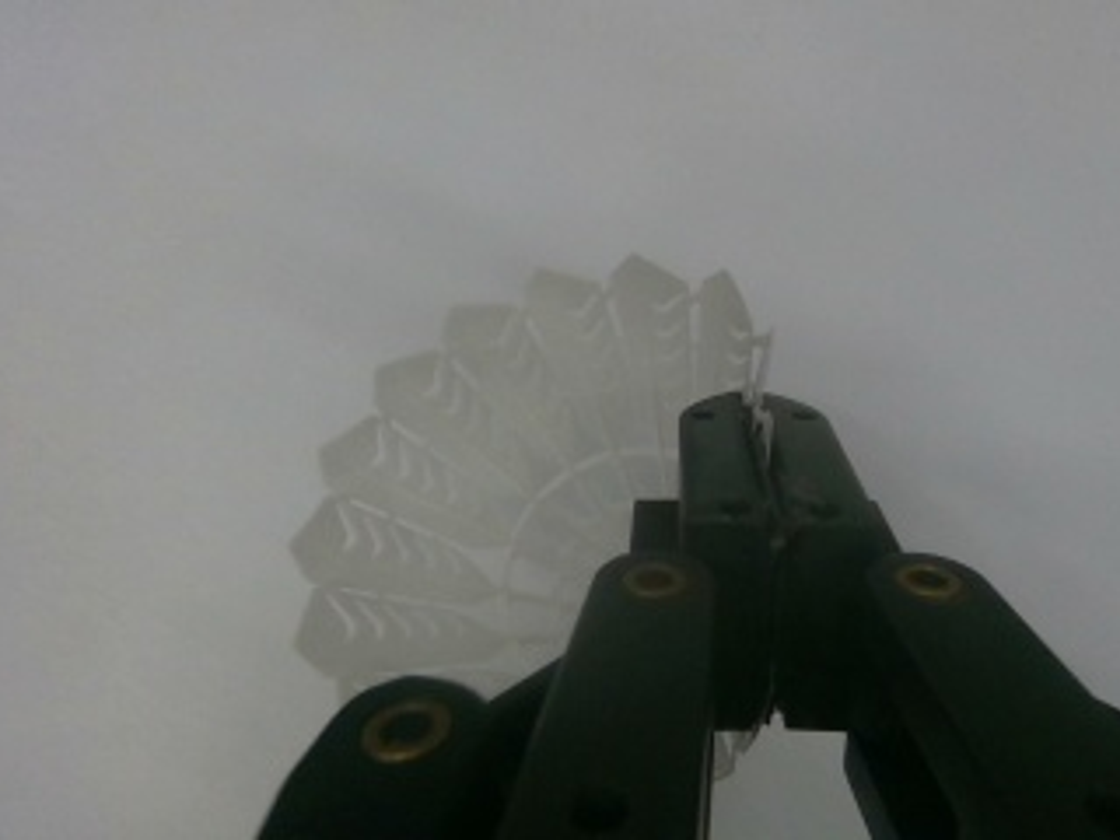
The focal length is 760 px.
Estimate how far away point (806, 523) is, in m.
0.079
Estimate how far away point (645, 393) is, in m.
0.168
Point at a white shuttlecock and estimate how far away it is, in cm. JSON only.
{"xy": [516, 446], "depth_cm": 16.2}
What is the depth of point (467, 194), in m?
0.208
